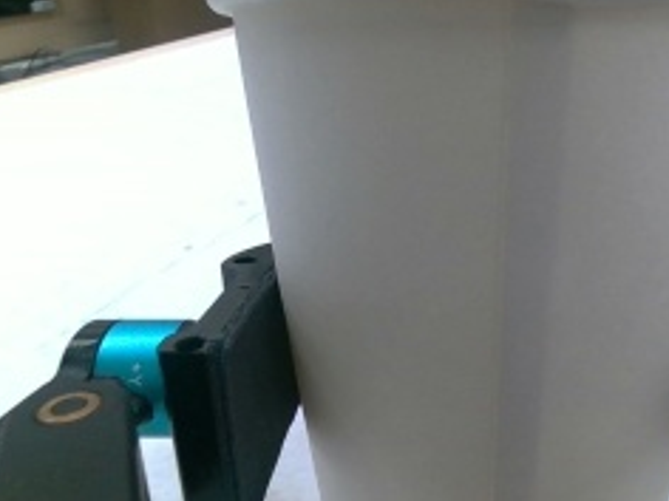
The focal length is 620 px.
checking depth order, point (x=86, y=225) or the paper cup located at (x=511, y=281) nearer the camera?

The paper cup located at (x=511, y=281) is closest.

Figure out whether point (x=92, y=26) or point (x=38, y=91) is nearer the camera.

That's point (x=38, y=91).

depth of point (x=437, y=366)

I'd say 2.7 inches.

Camera-to-point (x=554, y=315) range?

Roughly 2.5 inches.

